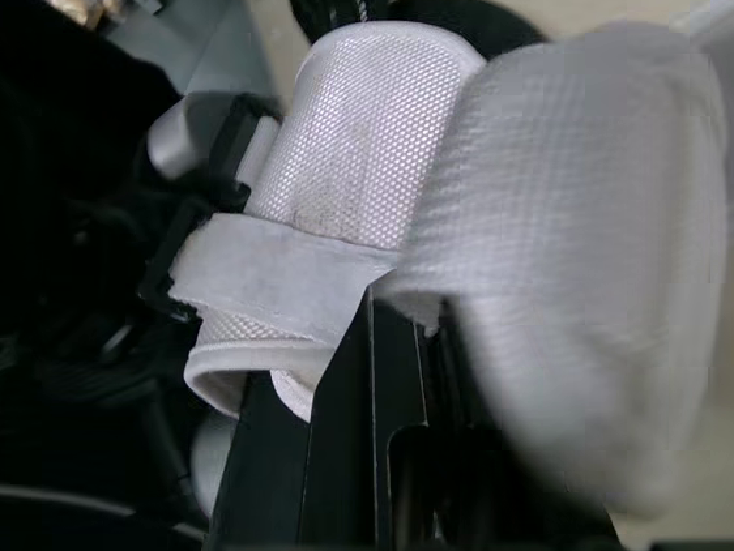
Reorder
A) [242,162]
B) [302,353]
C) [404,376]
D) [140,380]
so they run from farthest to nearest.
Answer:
[140,380] > [242,162] > [302,353] > [404,376]

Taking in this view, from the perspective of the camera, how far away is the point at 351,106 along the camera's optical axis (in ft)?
0.424

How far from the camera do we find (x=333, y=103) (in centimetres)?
13.1

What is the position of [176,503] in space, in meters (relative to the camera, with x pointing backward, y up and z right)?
(-0.310, -0.137, -0.115)

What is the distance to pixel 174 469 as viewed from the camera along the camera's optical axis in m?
0.306

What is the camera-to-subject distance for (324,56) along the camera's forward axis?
0.445 ft

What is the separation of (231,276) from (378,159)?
44mm

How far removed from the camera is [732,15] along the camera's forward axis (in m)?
0.158

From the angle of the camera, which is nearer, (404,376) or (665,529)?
(404,376)

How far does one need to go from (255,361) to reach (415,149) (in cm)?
6.1

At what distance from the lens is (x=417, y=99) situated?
123 millimetres

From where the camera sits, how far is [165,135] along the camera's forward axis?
0.382m

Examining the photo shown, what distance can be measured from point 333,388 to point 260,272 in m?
0.058

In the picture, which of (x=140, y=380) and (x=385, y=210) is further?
(x=140, y=380)

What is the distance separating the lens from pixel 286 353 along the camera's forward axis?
0.353ft

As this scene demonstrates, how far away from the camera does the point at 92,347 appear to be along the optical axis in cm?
28.2

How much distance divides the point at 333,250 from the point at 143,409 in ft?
0.793

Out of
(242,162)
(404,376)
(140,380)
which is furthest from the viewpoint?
(140,380)

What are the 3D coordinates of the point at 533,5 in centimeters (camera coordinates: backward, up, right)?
(-18.5, 10.1, 6.2)

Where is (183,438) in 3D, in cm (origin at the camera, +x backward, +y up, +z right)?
(-30.6, -9.6, -10.9)

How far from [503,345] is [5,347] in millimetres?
269

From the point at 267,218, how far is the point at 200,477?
22.5cm

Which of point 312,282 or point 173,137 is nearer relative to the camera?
point 312,282
